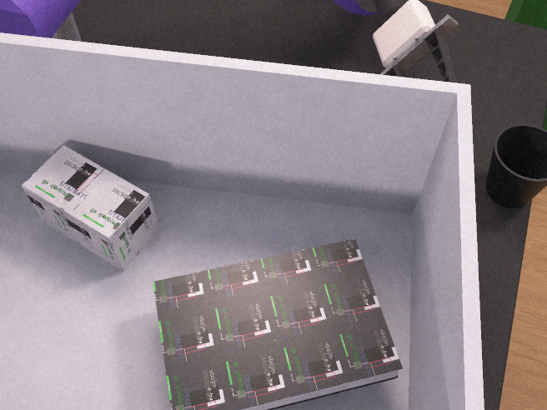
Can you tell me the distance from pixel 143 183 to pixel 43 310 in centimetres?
19.0

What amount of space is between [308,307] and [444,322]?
153 millimetres

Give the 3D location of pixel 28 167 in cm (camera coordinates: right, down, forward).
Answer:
(-30.6, -4.8, 78.6)

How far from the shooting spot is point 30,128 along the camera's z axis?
716 mm

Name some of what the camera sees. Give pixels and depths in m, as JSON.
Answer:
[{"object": "box", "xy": [92, 207], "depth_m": 0.666}, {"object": "book", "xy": [271, 334], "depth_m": 0.605}, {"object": "cup", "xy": [525, 160], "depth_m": 0.766}]

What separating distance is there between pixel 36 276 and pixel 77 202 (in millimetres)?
110

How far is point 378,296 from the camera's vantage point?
2.285 ft

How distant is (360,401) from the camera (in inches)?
24.99

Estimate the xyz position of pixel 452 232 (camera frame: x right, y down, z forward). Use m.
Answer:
(0.152, 0.024, 0.521)

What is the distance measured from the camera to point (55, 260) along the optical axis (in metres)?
0.72

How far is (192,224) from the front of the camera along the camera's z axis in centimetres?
74.6

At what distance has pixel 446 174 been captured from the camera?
57.5 centimetres

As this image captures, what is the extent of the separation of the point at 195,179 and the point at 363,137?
8.83 inches

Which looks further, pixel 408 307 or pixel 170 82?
pixel 408 307

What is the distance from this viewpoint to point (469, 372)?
431 mm

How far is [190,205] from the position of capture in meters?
0.76
